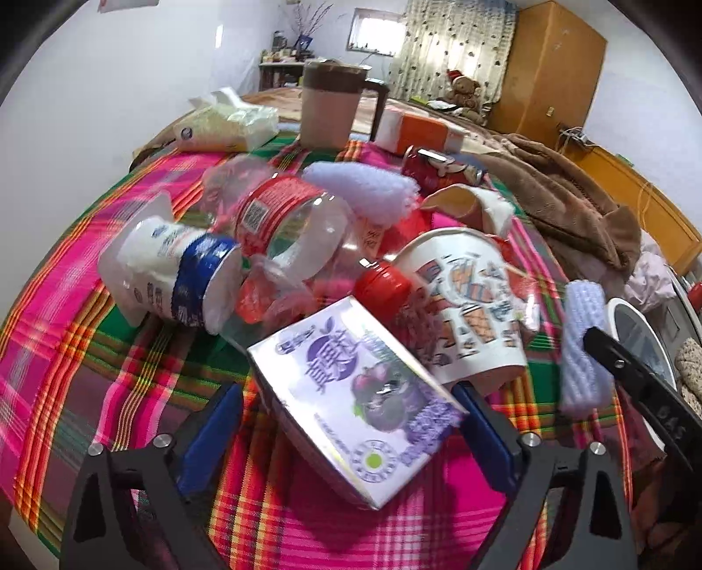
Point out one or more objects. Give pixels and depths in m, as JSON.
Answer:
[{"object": "purple drink carton", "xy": [355, 408], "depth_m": 0.085}, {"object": "patterned paper cup", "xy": [470, 307], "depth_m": 0.111}, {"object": "white yogurt bottle", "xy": [170, 272], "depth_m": 0.102}, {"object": "red label", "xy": [273, 205], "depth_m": 0.122}, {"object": "tissue pack", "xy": [227, 127], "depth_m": 0.264}, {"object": "pink mug", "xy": [329, 109], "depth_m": 0.280}]

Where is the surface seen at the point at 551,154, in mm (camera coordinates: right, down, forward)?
(1015, -764, 895)

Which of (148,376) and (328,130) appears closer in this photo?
(148,376)

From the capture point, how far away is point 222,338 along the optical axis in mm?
133

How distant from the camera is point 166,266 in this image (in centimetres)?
10.1

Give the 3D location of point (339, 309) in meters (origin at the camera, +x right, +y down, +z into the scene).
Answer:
(-0.003, 0.001, 0.110)

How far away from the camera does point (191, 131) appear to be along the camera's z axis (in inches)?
10.53

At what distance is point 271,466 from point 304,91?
1.288 ft

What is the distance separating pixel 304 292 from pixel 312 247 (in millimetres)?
23

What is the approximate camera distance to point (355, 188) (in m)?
0.17

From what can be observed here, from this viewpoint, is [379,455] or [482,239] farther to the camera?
[482,239]

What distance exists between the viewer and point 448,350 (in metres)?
0.11

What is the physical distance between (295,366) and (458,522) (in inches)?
4.12

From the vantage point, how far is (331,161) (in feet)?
0.99

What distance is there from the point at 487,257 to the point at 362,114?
960 millimetres

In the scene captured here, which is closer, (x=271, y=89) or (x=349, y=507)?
(x=349, y=507)

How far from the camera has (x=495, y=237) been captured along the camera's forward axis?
0.531 ft

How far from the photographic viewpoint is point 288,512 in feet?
0.28
